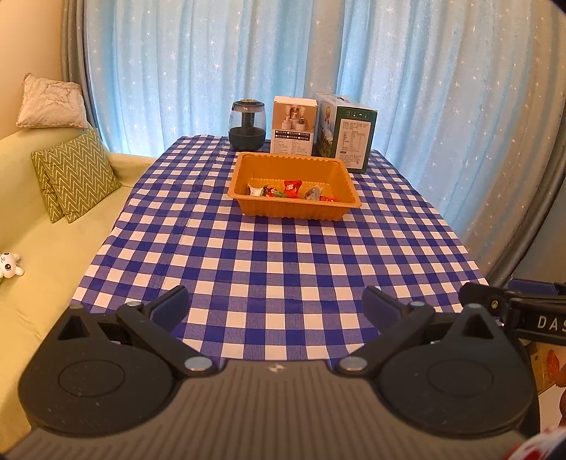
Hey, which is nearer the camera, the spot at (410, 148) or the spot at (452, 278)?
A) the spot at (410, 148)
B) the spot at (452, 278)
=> B)
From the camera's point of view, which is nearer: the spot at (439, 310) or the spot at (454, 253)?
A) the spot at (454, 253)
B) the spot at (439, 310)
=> B)
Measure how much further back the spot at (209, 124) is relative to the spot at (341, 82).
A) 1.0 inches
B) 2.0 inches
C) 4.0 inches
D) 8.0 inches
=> D)
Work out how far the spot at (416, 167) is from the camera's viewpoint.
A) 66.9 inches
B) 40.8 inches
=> B)
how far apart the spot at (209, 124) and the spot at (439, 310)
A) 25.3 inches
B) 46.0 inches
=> B)
